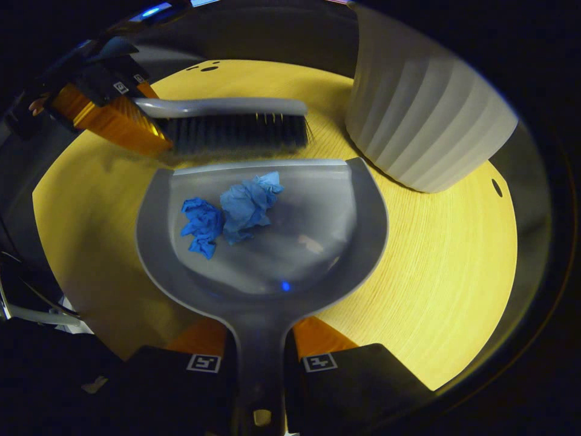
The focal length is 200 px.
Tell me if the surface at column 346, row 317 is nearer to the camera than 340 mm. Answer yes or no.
yes

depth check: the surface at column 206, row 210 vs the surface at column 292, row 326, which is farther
the surface at column 206, row 210

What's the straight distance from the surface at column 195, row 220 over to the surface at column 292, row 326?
124 mm

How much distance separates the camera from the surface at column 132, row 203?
174 mm

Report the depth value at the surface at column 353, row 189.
175 mm

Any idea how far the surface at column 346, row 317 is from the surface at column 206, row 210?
164 mm

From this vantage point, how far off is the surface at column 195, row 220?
153 mm

